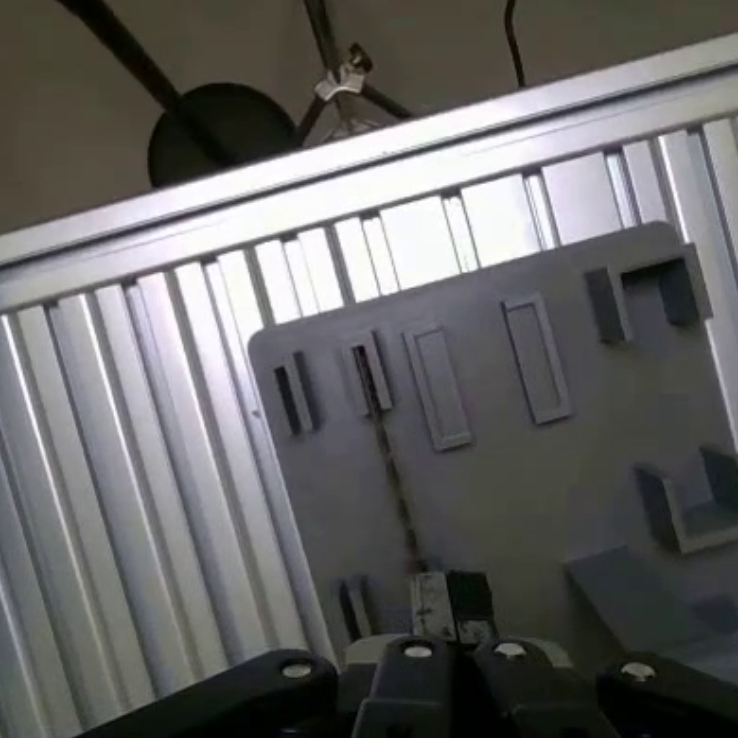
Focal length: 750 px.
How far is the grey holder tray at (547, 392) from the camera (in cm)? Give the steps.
Real size: about 19.9 cm
Edges: (309, 560), (730, 450)
Apparent size = sqrt((730 - 309)^2 + (560 - 450)^2) = 435 px
Distance from the camera = focal length * real size / apparent size = 750 * 19.9 / 435 = 34.3 cm
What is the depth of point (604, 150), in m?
0.35
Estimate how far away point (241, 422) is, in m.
0.36
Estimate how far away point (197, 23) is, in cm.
115.1
